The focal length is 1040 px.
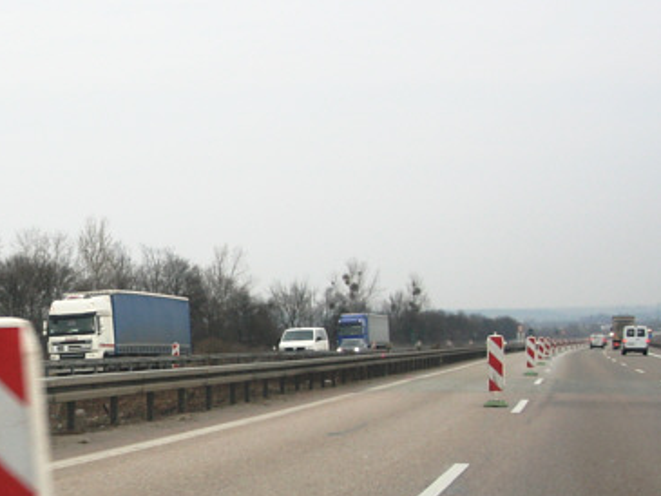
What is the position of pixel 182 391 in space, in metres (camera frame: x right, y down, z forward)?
(-2.78, 2.71, 19.30)

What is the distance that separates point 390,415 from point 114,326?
19673 mm

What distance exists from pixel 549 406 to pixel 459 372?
75.9 ft

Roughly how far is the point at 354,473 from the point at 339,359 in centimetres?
2033

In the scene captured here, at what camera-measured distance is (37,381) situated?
11.5 ft

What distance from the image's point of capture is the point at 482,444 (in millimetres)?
13285

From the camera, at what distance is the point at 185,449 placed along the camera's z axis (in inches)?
489

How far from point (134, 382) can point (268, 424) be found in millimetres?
2216

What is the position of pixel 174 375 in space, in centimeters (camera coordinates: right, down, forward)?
(-270, 223, 1786)

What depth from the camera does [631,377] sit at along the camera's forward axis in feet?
110

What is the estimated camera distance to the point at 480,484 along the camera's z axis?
9.73 metres

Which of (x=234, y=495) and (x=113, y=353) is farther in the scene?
(x=113, y=353)

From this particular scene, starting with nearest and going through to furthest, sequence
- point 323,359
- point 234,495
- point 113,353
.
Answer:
point 234,495 < point 323,359 < point 113,353

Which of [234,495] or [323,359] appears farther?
[323,359]

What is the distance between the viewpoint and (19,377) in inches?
137

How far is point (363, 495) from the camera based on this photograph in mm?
8955

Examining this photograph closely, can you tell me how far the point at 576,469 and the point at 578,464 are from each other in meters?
0.47

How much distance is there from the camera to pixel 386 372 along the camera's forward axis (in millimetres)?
40527

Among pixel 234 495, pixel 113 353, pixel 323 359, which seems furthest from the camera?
pixel 113 353

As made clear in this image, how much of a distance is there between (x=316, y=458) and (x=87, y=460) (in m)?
2.54

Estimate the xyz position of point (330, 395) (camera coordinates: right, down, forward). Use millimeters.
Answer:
(-33, 3634, 25706)

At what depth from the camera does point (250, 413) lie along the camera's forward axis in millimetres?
19025
